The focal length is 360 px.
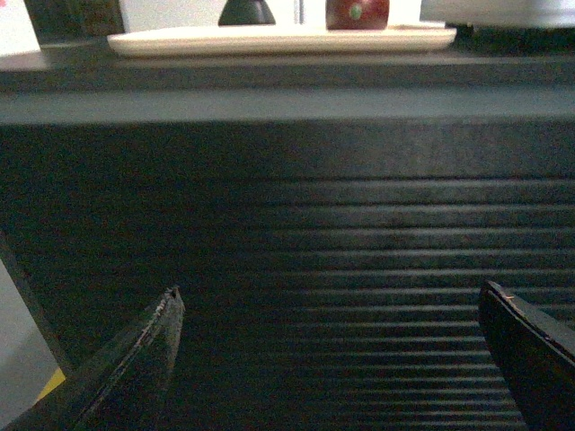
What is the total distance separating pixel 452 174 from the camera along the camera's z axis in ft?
0.948

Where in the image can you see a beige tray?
(181, 42)

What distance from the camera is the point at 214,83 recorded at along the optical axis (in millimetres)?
267

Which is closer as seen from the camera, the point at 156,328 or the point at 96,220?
the point at 156,328

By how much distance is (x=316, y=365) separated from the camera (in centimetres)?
39.0

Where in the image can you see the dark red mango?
(358, 13)

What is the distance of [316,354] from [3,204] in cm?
32.3

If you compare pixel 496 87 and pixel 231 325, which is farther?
pixel 231 325

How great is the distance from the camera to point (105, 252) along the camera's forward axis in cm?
33.2

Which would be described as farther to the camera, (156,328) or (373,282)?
(373,282)

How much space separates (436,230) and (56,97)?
325mm

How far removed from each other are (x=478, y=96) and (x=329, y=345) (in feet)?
0.876

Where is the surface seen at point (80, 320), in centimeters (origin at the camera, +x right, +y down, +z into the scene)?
(-22.2, 10.0, 37.2)

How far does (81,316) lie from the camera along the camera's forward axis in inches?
14.55

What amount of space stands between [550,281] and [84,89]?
430 mm

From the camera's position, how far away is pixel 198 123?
10.68 inches

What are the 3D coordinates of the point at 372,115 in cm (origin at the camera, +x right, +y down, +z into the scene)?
(5.7, -8.1, 26.9)

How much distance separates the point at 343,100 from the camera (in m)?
0.269

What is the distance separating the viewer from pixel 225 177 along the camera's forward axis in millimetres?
292
